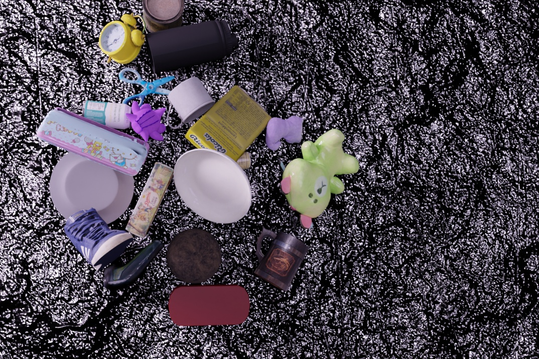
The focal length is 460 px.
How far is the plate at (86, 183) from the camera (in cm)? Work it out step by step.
Edges: (50, 178), (127, 208)
Real size across the line of sight: about 17.9 cm
Apparent size = sqrt((127 - 50)^2 + (208 - 178)^2) = 83 px
Depth = focal length * real size / apparent size = 460 * 17.9 / 83 = 99.2 cm
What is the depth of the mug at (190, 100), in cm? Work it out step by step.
Edges: (166, 123), (209, 94)
Real size across the line of sight: about 11.3 cm
Apparent size = sqrt((209 - 166)^2 + (123 - 94)^2) = 52 px
Depth = focal length * real size / apparent size = 460 * 11.3 / 52 = 100.0 cm
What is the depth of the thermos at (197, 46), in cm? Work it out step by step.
Edges: (150, 54), (236, 36)
Real size across the line of sight: about 19.3 cm
Apparent size = sqrt((236 - 150)^2 + (54 - 36)^2) = 88 px
Depth = focal length * real size / apparent size = 460 * 19.3 / 88 = 100.9 cm
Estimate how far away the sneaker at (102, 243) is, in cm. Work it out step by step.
Edges: (74, 213), (118, 257)
Real size across the line of sight: about 12.0 cm
Apparent size = sqrt((118 - 74)^2 + (257 - 213)^2) = 62 px
Depth = focal length * real size / apparent size = 460 * 12.0 / 62 = 89.0 cm
